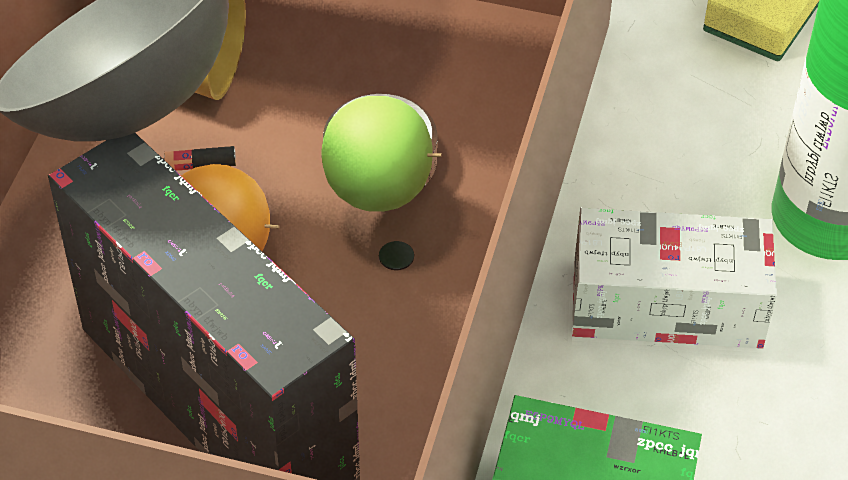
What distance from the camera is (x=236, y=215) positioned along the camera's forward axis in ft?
4.28

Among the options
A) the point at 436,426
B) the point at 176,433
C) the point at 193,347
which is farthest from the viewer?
the point at 176,433

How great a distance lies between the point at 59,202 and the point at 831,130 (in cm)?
51.6

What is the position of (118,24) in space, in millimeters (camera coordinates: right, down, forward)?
(-209, -147, 1293)

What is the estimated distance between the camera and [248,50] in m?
1.50

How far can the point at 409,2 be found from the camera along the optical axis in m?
1.54

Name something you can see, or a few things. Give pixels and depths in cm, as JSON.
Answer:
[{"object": "coin", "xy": [396, 255], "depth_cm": 137.0}]

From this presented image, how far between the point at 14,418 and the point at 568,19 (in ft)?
1.45

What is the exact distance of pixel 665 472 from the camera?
1.18 metres

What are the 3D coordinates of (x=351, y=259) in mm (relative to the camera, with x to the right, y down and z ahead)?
(-52, 14, 1370)

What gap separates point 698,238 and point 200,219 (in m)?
0.35

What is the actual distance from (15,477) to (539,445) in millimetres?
324

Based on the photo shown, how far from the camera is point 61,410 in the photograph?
128.7 centimetres

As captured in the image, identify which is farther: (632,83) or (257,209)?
(632,83)

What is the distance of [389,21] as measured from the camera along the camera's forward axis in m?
1.52

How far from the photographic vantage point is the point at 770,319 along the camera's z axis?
51.15 inches

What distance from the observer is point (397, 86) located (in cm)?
147.8
